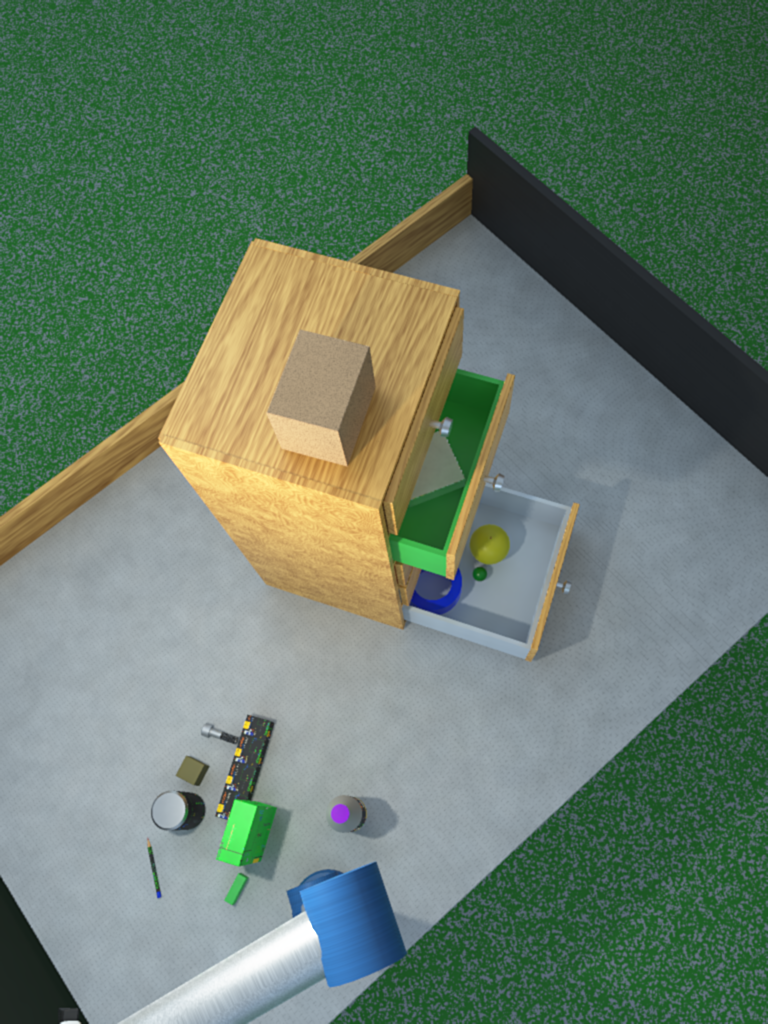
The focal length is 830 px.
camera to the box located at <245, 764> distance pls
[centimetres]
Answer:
155 cm
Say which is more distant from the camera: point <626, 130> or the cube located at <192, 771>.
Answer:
point <626, 130>
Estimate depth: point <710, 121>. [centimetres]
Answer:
287 cm
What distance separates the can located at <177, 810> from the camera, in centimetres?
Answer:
145 cm
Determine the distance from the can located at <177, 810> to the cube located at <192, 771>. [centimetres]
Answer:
11 cm
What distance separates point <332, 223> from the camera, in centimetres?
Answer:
283 cm
